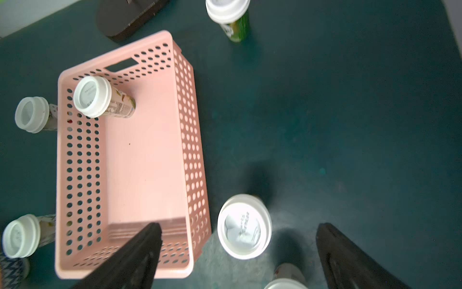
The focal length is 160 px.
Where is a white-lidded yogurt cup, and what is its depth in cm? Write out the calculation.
Position in the image: (244, 229)
Edge pixels: (217, 226), (271, 226)
Size in the image = 271 − 217 = 54 px
Real size ≈ 6.9 cm
Depth = focal length × real size ÷ size in the image = 160 × 6.9 ÷ 54 = 20.4 cm
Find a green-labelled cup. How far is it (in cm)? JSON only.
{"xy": [228, 12], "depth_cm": 25.4}
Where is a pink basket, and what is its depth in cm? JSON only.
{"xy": [132, 174], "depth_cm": 34.7}
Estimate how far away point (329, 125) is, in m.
0.27
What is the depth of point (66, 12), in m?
0.48
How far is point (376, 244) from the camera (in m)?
0.23
